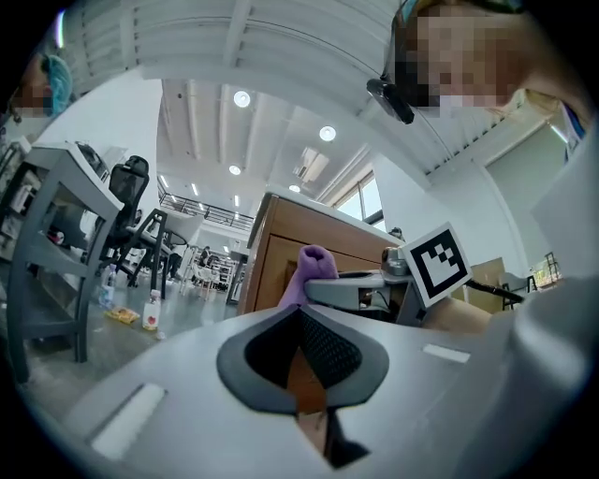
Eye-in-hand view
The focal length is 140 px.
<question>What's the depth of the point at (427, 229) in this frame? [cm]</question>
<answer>222.9 cm</answer>
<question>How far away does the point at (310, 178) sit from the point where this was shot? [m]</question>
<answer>6.203 m</answer>
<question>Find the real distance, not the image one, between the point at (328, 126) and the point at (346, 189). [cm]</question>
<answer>263.9 cm</answer>
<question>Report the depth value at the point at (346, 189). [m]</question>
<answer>5.709 m</answer>
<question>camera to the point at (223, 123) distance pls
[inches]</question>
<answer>171.0 in</answer>
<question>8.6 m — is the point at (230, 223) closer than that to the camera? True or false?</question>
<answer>True</answer>
